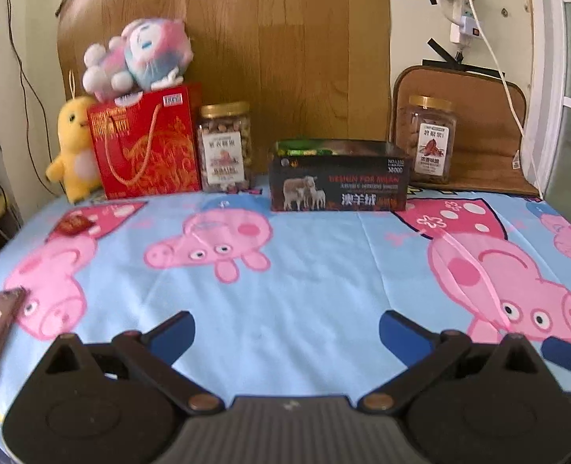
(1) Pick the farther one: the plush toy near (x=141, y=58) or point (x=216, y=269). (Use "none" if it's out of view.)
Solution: The plush toy near (x=141, y=58)
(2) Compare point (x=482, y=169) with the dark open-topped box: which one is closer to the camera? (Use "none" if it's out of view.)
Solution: The dark open-topped box
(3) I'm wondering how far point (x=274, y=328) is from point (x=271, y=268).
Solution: 78 millimetres
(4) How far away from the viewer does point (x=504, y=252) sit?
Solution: 295 millimetres
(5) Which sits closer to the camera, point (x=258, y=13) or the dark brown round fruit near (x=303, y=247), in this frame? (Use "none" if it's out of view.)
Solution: none
